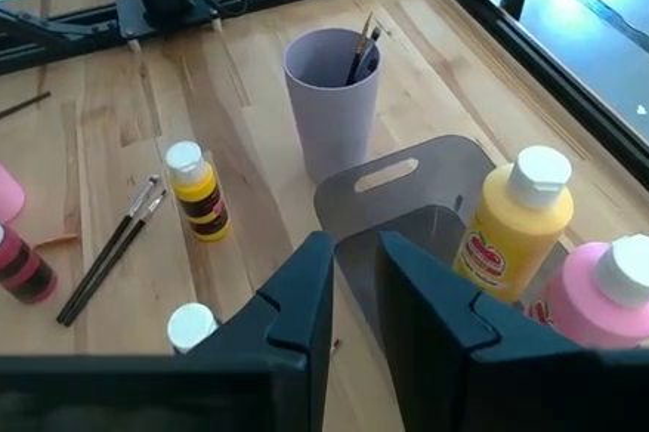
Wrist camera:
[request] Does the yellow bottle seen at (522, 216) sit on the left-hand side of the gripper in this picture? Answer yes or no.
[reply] No.
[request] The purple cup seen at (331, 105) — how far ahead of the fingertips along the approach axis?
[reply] 25.2 cm.
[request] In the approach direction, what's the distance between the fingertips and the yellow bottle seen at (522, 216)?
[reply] 13.2 cm.
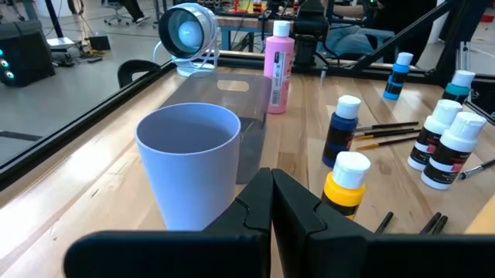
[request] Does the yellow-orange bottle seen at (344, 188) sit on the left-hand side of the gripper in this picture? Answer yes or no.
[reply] No.
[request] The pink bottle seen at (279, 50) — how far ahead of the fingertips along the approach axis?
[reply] 36.6 cm.
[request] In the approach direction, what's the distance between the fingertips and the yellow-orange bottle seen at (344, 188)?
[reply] 8.6 cm.
